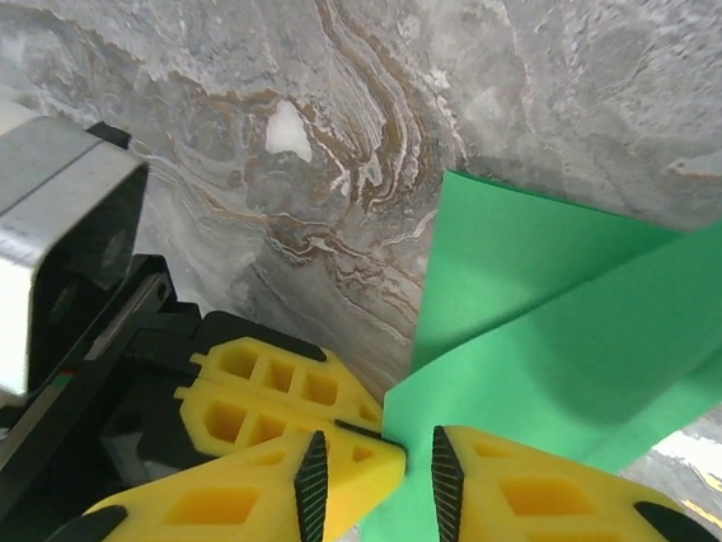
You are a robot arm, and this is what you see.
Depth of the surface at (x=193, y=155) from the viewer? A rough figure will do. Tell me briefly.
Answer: Looks like 0.20 metres.
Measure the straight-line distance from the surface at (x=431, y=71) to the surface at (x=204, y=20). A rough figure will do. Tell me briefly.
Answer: That's roughly 0.10 metres.
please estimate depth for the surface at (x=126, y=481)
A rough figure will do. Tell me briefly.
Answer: About 0.13 metres from the camera.
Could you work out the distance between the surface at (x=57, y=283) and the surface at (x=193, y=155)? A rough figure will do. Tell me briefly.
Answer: Roughly 0.11 metres in a straight line.
